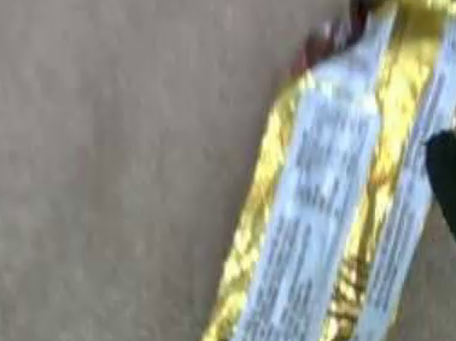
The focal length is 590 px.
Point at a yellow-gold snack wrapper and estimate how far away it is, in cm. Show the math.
Location: (338, 199)
Edge pixels: (238, 219), (406, 271)
Size in pixels = √((406 - 238)² + (271 - 219)²) = 176 px
True size ≈ 6.8 cm
Depth = focal length · true size / size in pixels = 590 · 6.8 / 176 = 22.8 cm
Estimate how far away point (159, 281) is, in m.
0.275
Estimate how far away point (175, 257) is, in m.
0.274
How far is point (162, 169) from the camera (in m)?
0.279
